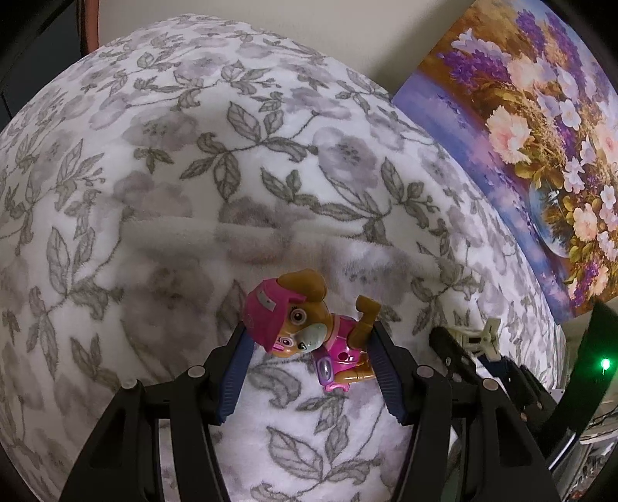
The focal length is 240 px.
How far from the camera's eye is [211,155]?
0.513 ft

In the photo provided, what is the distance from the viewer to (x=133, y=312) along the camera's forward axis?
0.369 ft

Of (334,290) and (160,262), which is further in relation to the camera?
(334,290)

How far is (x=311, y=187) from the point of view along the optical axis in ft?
0.576

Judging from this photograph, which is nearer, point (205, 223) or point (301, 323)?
point (301, 323)

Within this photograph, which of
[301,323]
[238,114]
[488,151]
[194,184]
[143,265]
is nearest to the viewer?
[301,323]

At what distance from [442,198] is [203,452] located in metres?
0.285

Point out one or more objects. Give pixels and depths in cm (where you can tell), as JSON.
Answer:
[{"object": "flowered white blanket", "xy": [193, 155], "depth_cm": 15.2}, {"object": "green light", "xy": [605, 363]}, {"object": "clip", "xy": [481, 336], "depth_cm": 14.2}]

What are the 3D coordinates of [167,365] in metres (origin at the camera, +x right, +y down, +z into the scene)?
(-0.082, 0.058, 0.112)

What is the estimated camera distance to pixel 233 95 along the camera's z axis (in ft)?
0.593

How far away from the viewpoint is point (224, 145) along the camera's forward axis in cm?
16.3

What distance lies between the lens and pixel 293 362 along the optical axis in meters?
0.137

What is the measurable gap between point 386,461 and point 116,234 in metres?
0.257

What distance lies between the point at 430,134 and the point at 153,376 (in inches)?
15.67

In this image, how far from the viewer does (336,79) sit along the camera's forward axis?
0.239 m

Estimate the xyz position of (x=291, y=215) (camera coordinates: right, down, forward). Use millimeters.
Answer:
(-11, -35, 163)

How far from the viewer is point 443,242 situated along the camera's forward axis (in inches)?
8.14

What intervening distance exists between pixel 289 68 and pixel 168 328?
11.97 inches
